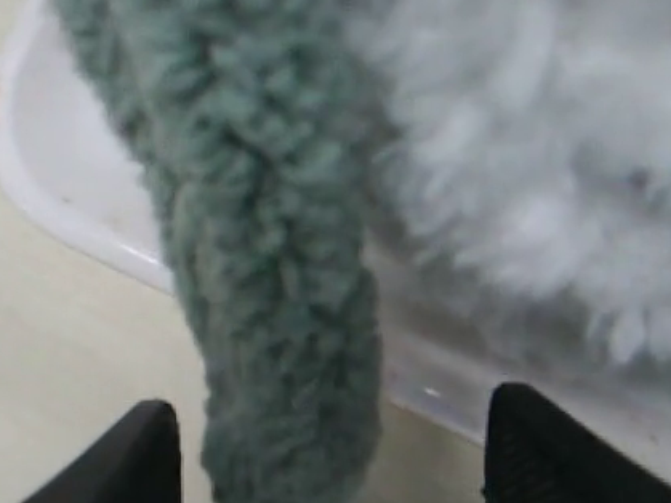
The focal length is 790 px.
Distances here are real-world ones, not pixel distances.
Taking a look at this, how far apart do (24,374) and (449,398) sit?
0.09 m

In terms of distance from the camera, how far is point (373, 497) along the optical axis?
0.487 feet

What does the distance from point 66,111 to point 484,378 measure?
0.350ft

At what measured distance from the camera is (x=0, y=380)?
0.546ft

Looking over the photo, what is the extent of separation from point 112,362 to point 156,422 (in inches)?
2.46

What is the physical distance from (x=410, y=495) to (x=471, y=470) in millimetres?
12

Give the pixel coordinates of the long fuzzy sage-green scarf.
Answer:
(271, 282)

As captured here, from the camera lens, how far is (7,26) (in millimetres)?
183

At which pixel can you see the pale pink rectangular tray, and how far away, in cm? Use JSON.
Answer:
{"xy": [79, 220], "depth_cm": 16.9}

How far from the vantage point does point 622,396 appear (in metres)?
0.14

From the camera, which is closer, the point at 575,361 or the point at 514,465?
the point at 514,465

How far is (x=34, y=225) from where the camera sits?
172mm

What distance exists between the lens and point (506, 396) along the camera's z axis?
0.11 meters

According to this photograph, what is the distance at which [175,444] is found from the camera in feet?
0.37

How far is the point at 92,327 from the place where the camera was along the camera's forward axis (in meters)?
0.17

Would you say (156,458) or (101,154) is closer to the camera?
(156,458)

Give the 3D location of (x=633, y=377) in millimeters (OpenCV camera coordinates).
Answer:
(51, 22, 140)

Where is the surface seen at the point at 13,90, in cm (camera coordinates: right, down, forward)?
(-7.3, -3.6, 17.8)

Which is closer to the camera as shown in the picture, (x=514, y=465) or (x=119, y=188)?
(x=514, y=465)
